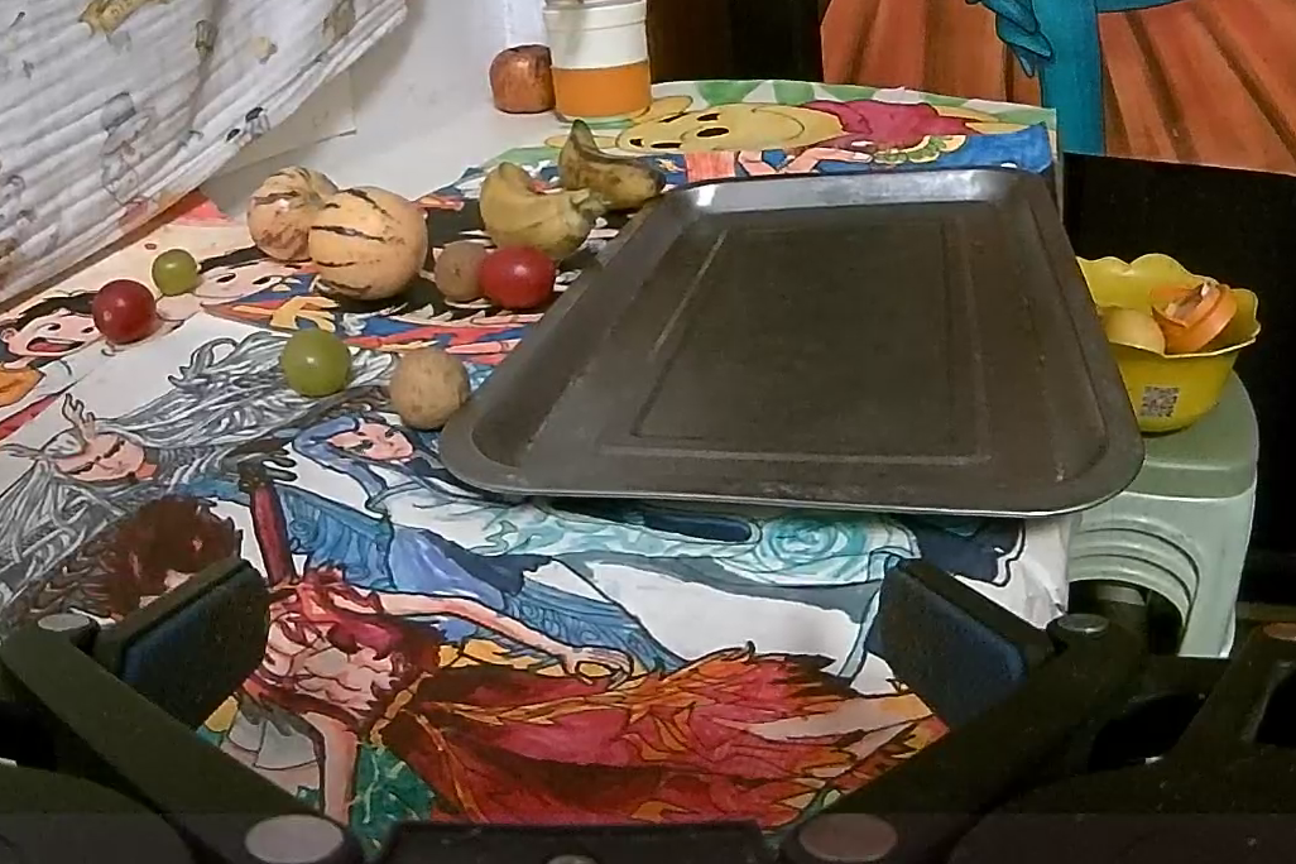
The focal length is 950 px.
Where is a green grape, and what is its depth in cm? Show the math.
Pixel: (316, 364)
Opposite edges: (286, 339), (347, 386)
Span in the image = √((347 − 286)² + (386 − 339)²) = 77 px
Real span ≈ 3.0 cm
Distance from the camera = focal length × real span / span in the image = 950 × 3.0 / 77 = 37.0 cm
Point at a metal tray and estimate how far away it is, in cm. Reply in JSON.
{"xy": [815, 354], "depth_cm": 33.6}
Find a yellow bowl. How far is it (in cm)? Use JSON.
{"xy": [1181, 366], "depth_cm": 63.5}
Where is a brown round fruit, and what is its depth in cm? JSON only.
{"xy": [459, 268], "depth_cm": 40.9}
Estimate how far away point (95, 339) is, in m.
0.430
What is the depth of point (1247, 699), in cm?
6.3
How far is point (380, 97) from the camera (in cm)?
72.1
